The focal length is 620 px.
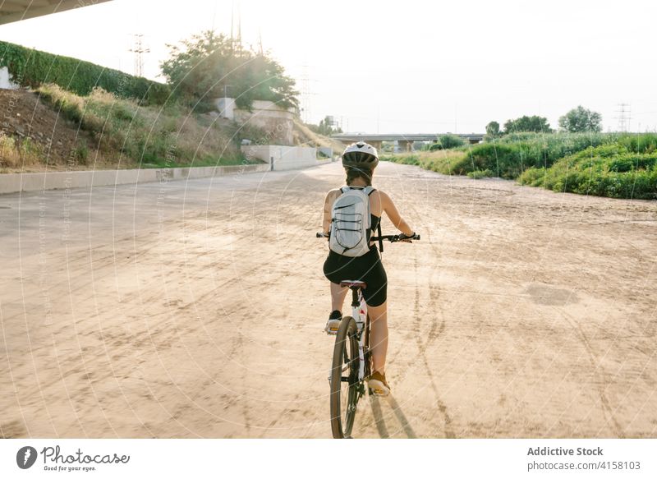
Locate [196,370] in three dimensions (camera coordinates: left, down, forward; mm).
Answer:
(988, 979, 4613)

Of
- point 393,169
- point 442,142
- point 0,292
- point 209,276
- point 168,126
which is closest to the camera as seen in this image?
point 0,292

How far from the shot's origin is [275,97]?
50.0 m

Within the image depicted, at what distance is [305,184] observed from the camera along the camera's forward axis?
90.9 ft

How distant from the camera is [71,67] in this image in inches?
1181

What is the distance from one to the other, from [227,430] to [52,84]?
2820 centimetres

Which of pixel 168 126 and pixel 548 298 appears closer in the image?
pixel 548 298

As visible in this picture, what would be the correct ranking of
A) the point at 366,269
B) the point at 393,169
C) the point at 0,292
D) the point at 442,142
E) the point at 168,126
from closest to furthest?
the point at 366,269 → the point at 0,292 → the point at 168,126 → the point at 393,169 → the point at 442,142

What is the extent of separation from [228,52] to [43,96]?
21.4 metres

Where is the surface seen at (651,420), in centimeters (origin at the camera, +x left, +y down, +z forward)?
(-202, 113, 385)

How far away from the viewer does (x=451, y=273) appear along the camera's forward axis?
8.40m

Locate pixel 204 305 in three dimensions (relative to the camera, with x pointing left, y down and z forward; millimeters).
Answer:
(1303, 693, 6488)

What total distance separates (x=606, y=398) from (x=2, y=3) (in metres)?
19.9

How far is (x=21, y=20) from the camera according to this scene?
64.7 ft

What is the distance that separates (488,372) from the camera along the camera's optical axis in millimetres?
4676

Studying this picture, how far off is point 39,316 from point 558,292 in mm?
5707

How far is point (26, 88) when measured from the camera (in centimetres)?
2638

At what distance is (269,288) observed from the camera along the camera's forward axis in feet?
24.0

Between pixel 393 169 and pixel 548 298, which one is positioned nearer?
pixel 548 298

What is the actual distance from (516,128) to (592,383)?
34758 mm

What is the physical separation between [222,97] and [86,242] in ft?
134

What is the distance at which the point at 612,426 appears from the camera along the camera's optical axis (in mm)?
3750

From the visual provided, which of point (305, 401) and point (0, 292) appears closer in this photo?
point (305, 401)
